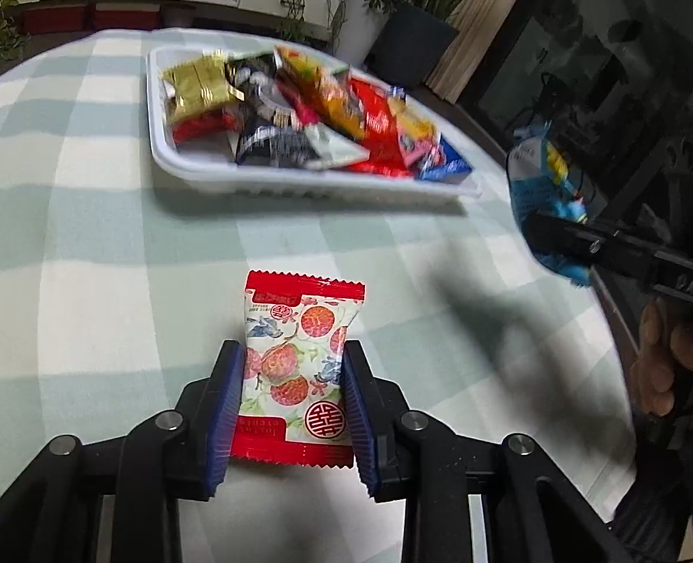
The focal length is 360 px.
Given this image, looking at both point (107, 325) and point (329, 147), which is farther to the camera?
point (329, 147)

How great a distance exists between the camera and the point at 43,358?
0.121 metres

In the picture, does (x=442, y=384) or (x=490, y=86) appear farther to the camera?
(x=490, y=86)

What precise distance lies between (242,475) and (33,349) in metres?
0.116

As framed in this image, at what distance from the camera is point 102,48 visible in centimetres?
29.6

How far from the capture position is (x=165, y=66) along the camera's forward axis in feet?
0.951

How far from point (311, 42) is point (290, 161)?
234.0 cm

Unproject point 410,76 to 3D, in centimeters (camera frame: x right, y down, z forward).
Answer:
(52.0, -148.7, 233.8)

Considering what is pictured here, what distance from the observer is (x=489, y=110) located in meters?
2.941

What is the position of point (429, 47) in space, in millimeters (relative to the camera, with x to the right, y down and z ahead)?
(652, -1621, 2124)

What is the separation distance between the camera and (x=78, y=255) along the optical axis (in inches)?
6.23

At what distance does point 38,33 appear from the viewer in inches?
42.52

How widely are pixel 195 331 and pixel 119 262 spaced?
0.195 ft

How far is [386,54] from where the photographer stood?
2164mm

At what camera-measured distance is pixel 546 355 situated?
30.0 cm

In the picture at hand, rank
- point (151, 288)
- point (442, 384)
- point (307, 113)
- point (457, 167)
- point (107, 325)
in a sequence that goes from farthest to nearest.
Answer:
point (457, 167) > point (307, 113) > point (442, 384) > point (151, 288) > point (107, 325)

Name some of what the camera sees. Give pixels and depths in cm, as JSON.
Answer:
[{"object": "white tray", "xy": [302, 181], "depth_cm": 23.3}, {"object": "green-and-white checked table", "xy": [38, 266], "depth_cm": 14.1}, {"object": "lychee-print candy packet", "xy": [295, 371], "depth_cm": 11.6}]

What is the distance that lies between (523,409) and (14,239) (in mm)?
365
